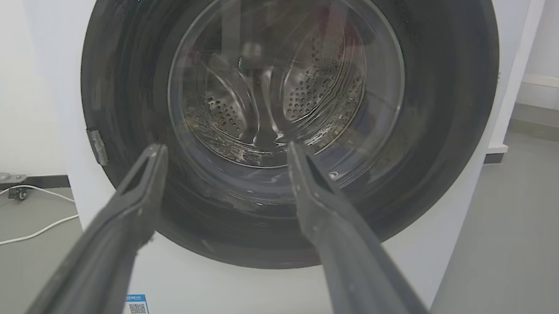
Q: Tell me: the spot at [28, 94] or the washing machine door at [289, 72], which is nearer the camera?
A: the washing machine door at [289, 72]
